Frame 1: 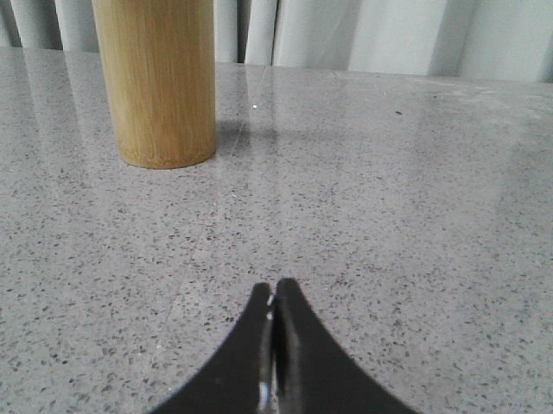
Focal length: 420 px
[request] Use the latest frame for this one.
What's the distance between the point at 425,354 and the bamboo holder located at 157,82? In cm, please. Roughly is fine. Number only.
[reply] 23
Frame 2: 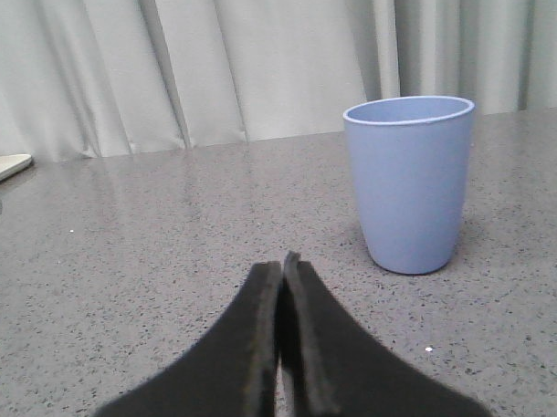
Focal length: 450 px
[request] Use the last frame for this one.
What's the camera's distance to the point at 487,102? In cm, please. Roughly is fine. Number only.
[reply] 66
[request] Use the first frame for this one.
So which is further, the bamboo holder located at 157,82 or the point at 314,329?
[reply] bamboo holder located at 157,82
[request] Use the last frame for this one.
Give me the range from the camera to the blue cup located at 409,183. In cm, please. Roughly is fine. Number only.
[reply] 26
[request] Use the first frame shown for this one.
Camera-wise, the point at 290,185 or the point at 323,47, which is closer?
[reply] point at 290,185
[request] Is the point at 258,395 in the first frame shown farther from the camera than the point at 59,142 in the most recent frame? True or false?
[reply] false
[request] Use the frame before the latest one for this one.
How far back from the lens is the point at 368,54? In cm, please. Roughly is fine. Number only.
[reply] 66
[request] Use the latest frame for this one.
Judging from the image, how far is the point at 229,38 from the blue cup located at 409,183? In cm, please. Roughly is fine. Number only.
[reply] 45
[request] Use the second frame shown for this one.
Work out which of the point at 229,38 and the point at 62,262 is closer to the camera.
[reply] point at 62,262
